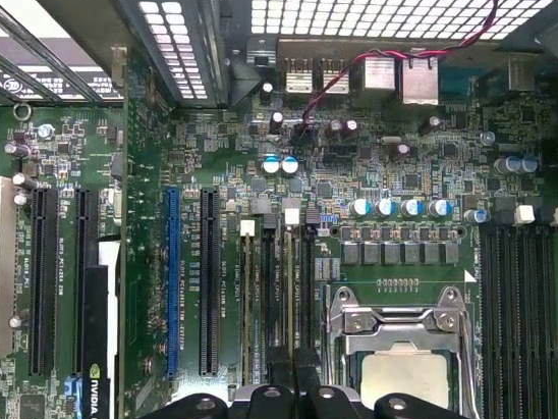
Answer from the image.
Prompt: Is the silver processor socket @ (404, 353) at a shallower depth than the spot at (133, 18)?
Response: no

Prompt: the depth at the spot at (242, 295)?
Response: about 20.2 cm

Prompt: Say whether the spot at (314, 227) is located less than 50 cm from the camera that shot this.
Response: yes

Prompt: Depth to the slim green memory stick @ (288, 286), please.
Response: about 20.3 cm

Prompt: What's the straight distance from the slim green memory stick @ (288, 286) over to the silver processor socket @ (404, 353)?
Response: about 6.6 cm

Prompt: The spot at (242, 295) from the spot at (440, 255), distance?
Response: about 10.3 cm

